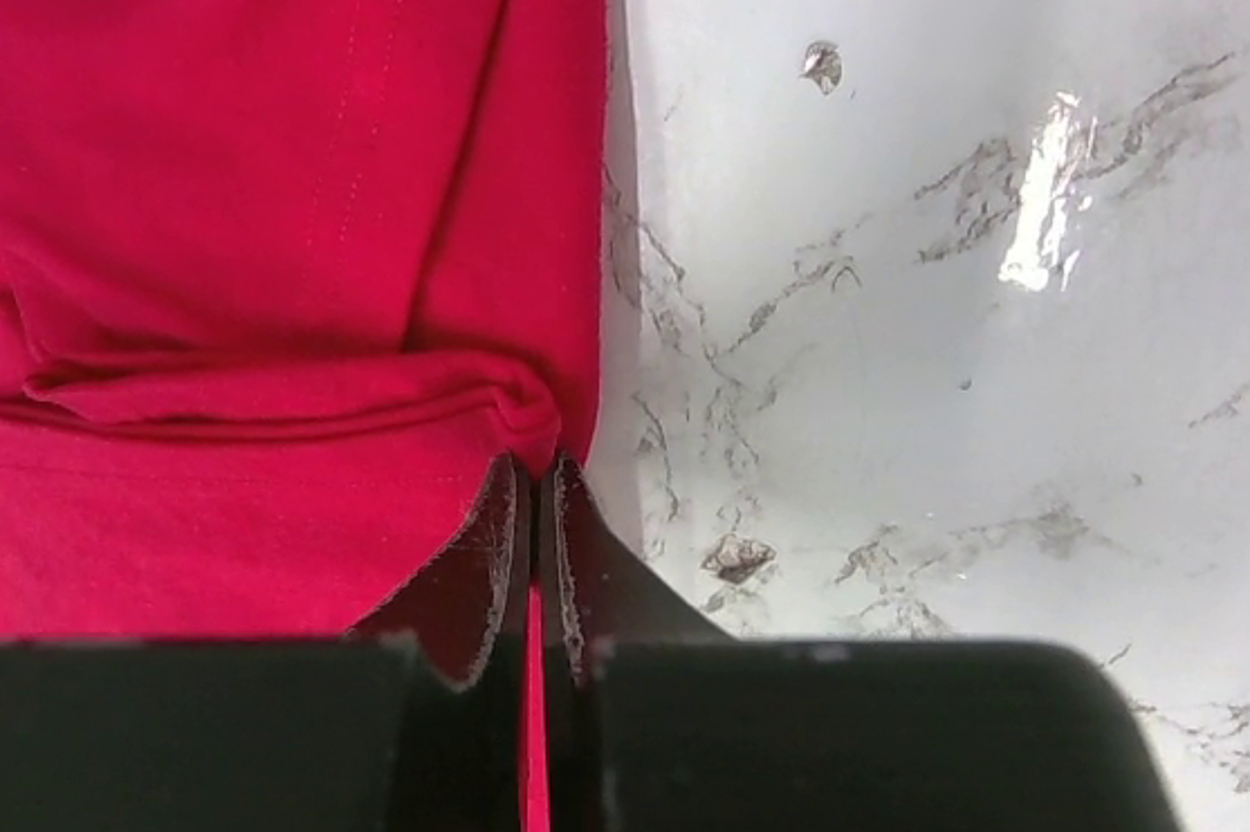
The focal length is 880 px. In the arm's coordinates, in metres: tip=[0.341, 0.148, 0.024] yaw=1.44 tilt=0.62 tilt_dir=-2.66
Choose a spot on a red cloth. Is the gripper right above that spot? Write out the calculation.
Red cloth: at (223, 106)
Going straight down, the gripper lands at: (558, 456)
Offset right in the picture ≈ -0.060 m
Offset up in the picture ≈ 0.060 m
Picture right, in the arm's axes = (cos(yaw), sin(yaw)) = (cos(1.44), sin(1.44)) = (0.130, 0.991)
Picture up, in the arm's axes = (-sin(yaw), cos(yaw)) = (-0.991, 0.130)
Move = offset right × picture right + offset up × picture up = -0.060 × (0.130, 0.991) + 0.060 × (-0.991, 0.130) = (-0.067, -0.052) m
Target = tip + move = (0.341, 0.148) + (-0.067, -0.052) = (0.274, 0.096) m
Distance to move = √((-0.067)² + (-0.052)²) = 0.085 m
Lined up (within 0.02 m)? 0.085 ≥ 0.02, so no
